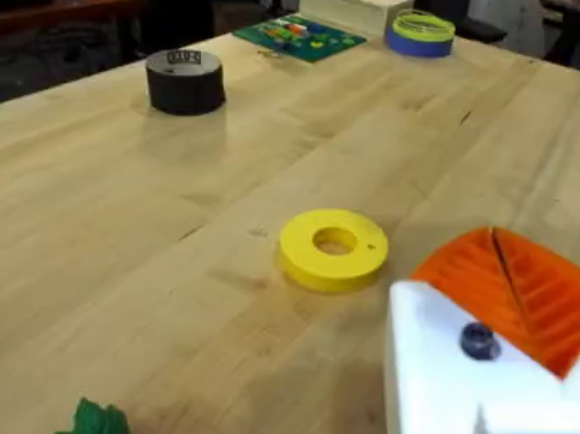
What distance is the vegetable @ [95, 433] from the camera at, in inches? 10.3
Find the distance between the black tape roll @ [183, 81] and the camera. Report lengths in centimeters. 57.4
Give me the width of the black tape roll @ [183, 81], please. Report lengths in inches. 3.3
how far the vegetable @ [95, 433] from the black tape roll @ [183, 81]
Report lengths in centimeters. 41.3
